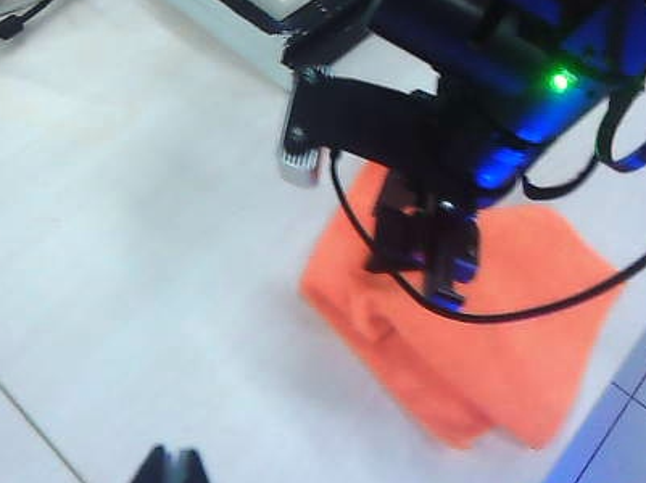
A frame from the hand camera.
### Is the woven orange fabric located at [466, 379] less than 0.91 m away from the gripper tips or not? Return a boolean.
true

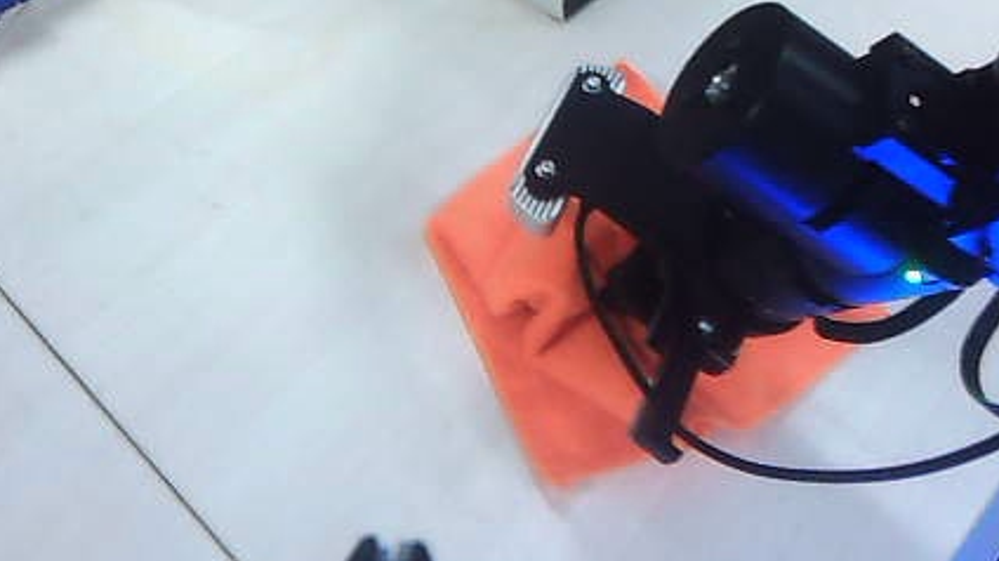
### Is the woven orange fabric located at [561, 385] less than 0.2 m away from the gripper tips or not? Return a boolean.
false

